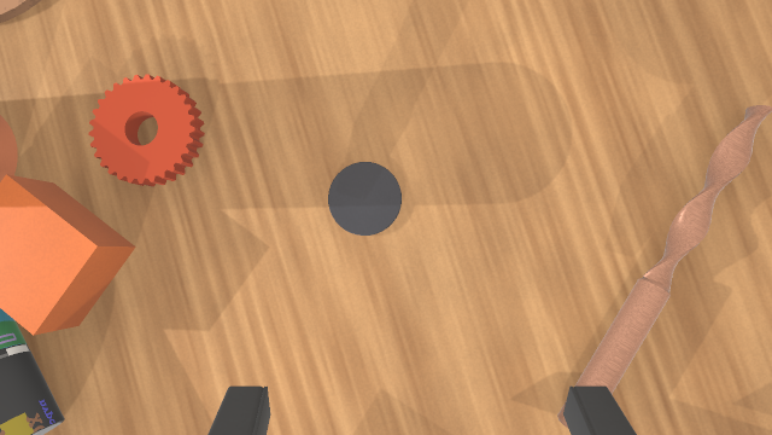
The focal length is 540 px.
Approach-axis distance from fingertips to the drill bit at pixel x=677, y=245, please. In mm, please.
Around 33 mm
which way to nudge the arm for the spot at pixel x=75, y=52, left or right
Left
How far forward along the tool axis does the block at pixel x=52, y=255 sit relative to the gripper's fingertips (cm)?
Around 3.8 cm
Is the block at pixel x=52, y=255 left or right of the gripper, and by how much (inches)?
Left 4.3 in
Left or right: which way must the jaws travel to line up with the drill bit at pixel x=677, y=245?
Right
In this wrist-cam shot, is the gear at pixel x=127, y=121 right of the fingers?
No
